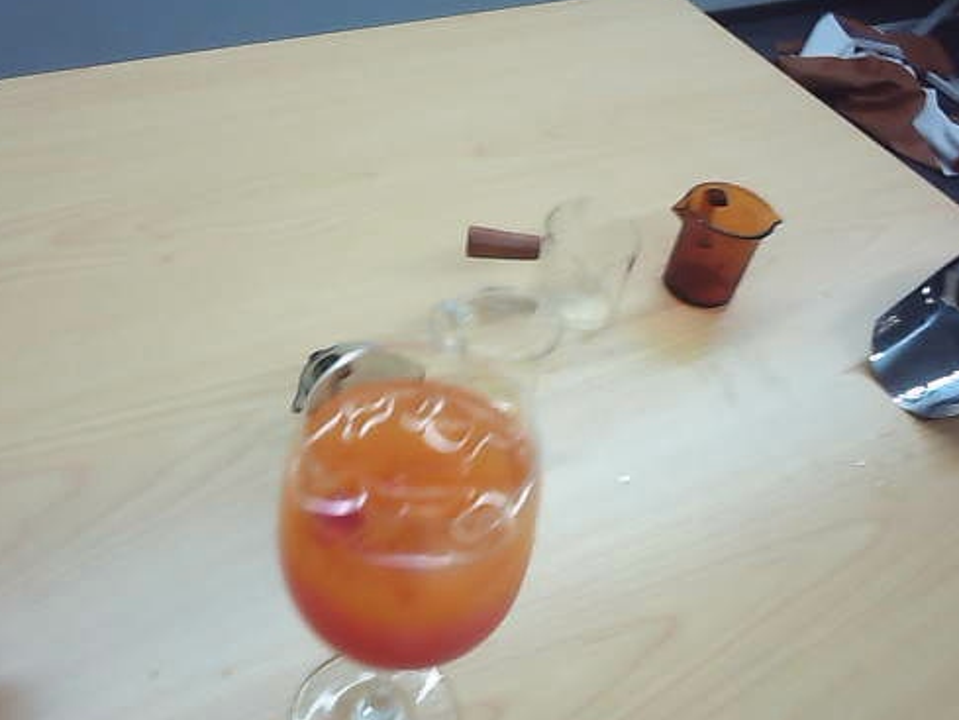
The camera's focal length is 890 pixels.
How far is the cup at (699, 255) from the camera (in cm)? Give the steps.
True size ~ 8.2 cm
Edge pixels: (674, 295), (744, 188)
Size in pixels = sqrt((744 - 674)**2 + (295 - 188)**2) = 128 px
Distance from the camera = focal length * true size / size in pixels = 890 * 8.2 / 128 = 57.0 cm
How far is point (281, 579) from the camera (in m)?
0.426
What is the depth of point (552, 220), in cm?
55.0
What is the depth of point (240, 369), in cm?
50.8
